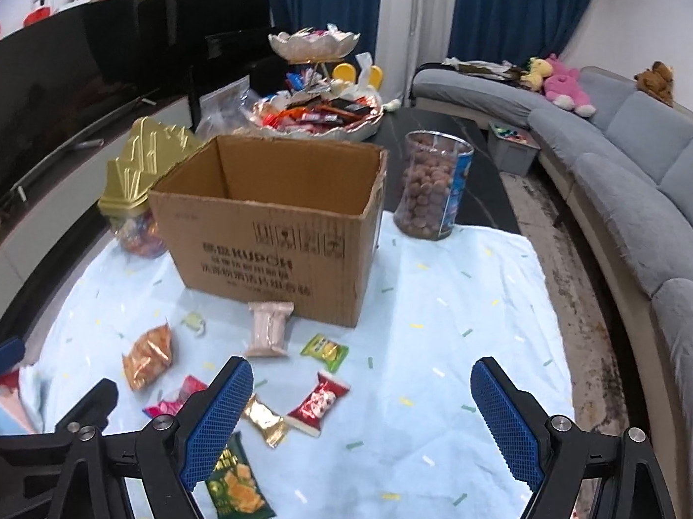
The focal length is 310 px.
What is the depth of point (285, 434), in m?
0.246
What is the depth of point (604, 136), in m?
1.312
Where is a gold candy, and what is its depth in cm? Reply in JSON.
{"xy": [264, 419], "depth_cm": 24.9}
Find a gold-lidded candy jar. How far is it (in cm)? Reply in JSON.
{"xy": [140, 190], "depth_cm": 33.2}
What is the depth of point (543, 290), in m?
0.387
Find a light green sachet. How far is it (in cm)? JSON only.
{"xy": [326, 351], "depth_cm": 29.7}
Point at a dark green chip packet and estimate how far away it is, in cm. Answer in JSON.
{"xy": [237, 488], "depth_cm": 19.6}
